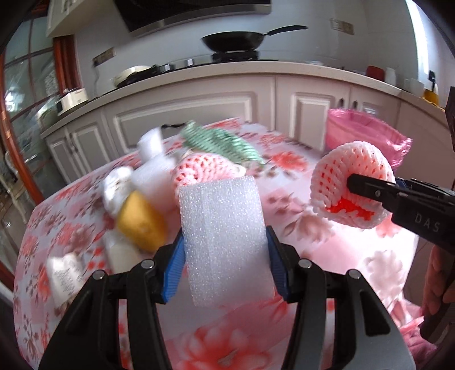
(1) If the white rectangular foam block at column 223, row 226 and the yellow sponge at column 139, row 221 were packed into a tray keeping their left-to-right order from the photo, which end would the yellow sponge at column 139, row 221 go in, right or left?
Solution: left
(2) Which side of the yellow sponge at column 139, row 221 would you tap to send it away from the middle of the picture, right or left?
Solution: right
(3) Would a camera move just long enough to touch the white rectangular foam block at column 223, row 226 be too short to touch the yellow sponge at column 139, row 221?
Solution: yes
